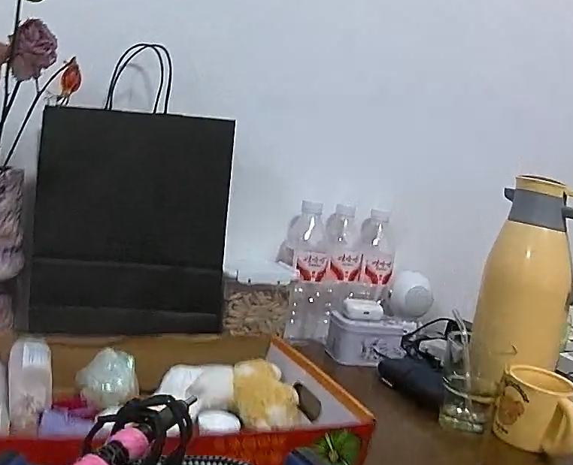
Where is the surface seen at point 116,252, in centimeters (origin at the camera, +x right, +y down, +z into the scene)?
(-21.9, 2.3, 70.2)

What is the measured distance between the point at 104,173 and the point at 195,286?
193 millimetres

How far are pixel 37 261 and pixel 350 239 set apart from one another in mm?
486

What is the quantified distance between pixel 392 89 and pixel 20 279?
664mm

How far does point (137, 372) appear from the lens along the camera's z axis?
573 mm

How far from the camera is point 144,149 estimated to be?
70.1cm

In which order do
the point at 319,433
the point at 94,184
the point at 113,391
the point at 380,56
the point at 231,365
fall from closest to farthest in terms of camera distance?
the point at 319,433, the point at 113,391, the point at 231,365, the point at 94,184, the point at 380,56

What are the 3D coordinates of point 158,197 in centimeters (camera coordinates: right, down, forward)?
(-16.4, -4.7, 71.2)

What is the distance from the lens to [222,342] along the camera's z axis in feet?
2.021

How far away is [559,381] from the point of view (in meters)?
0.641

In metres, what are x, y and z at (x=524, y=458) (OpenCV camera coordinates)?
(0.287, 0.241, 0.569)

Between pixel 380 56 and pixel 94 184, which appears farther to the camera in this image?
pixel 380 56

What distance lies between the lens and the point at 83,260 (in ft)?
2.258

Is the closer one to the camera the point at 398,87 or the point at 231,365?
the point at 231,365

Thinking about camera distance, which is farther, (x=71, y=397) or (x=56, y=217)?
(x=56, y=217)

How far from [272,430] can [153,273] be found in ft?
1.205

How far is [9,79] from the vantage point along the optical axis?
0.598 metres

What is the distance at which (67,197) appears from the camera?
674 mm

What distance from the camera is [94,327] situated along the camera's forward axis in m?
0.700

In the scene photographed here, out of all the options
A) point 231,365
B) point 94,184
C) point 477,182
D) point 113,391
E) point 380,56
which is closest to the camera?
point 113,391

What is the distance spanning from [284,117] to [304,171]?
9.1cm

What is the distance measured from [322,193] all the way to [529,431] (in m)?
0.484

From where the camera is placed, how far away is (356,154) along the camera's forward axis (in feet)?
3.002
